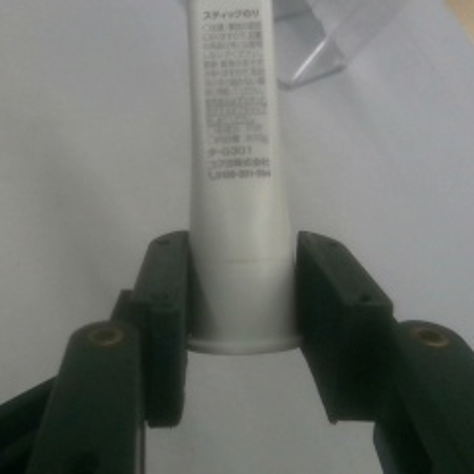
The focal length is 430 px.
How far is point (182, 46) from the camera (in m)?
0.222
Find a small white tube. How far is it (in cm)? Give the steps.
Position in the image: (241, 232)
Opposite edges: (193, 176), (282, 176)
Size in the image = 282 − 193 = 89 px
True size ≈ 1.7 cm
Depth = focal length × true size / size in the image = 430 × 1.7 / 89 = 8.2 cm
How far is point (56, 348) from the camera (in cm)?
15.6
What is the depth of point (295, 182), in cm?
21.9
